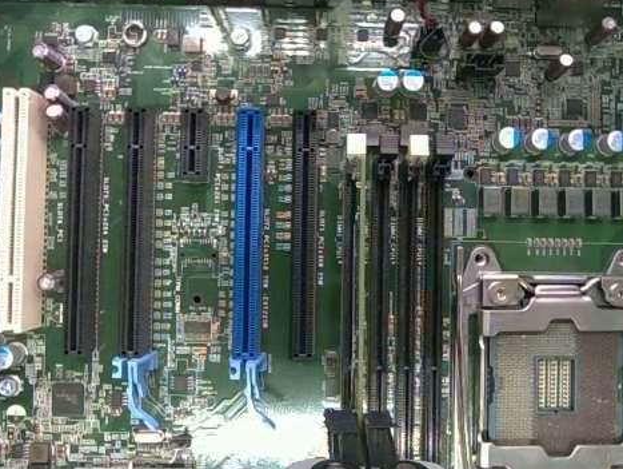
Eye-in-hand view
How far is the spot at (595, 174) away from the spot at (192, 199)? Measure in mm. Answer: It's about 156 millimetres.
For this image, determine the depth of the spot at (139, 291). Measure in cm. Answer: That's 20.0 centimetres.
